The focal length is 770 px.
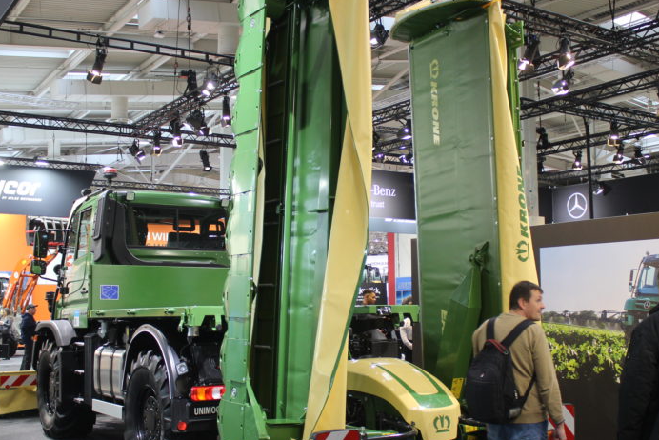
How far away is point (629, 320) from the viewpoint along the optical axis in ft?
21.7

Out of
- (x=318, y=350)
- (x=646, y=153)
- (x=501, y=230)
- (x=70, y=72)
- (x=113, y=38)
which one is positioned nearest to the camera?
(x=318, y=350)

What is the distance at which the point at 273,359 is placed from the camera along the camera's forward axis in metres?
4.60

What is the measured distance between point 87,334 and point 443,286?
4.01 metres

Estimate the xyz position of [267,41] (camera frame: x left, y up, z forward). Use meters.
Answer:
(0.40, 1.13, 4.96)

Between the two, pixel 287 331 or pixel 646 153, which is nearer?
pixel 287 331

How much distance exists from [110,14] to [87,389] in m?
9.85

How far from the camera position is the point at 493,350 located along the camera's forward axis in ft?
13.7

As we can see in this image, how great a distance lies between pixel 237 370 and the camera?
176 inches

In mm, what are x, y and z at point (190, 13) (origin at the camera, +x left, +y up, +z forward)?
(2585, 3845, 14604)

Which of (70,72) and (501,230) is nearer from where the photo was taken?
(501,230)

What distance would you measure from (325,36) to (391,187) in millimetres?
16125

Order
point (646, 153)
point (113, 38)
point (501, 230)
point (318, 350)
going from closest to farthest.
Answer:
1. point (318, 350)
2. point (501, 230)
3. point (113, 38)
4. point (646, 153)

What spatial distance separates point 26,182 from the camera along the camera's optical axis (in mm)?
20365

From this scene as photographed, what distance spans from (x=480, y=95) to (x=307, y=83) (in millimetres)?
1296

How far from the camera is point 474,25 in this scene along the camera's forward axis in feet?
17.6

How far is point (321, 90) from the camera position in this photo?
4680mm

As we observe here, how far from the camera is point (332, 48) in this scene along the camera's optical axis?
182 inches

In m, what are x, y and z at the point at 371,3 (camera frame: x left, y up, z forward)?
(-0.71, 3.62, 13.05)

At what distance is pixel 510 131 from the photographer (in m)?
5.20

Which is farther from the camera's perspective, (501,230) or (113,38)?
(113,38)

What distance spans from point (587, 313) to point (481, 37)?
295 cm

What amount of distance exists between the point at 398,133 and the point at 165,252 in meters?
14.0
